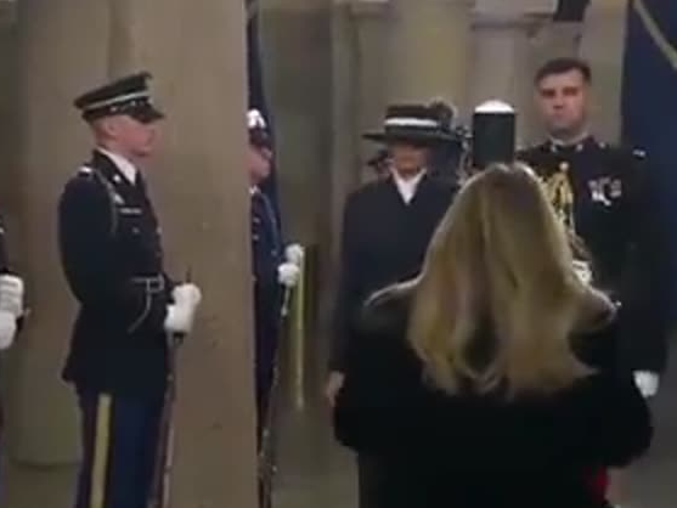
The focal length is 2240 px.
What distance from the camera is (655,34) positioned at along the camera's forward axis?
18.3 m

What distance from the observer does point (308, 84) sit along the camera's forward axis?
1563cm

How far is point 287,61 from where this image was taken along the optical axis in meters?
15.7

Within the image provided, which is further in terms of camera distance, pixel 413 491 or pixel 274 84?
pixel 274 84

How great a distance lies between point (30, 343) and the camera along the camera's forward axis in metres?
10.6

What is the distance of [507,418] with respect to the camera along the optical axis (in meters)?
3.51

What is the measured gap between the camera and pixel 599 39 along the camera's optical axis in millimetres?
16769

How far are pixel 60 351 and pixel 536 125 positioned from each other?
4.84 meters

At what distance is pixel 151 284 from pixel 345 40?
9.27 m

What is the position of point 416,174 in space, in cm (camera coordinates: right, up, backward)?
(26, 27, -762)

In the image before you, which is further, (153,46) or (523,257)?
(153,46)

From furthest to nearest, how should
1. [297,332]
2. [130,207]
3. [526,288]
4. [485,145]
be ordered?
[297,332], [485,145], [130,207], [526,288]

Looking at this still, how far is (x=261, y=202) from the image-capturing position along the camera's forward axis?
7930 mm

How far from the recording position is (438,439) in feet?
11.6

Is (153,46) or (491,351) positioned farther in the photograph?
(153,46)

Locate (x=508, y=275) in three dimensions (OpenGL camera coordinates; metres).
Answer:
(0.26, -0.03, -3.50)

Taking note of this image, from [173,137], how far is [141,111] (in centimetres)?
49

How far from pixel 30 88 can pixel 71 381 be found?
14.5ft

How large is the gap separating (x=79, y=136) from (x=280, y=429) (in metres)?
2.30

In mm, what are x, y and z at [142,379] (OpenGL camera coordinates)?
(-569, -366, -6491)

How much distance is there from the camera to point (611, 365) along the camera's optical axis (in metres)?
3.61

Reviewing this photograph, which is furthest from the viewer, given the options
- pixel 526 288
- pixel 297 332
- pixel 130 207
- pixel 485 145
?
pixel 297 332

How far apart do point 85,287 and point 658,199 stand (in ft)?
6.73
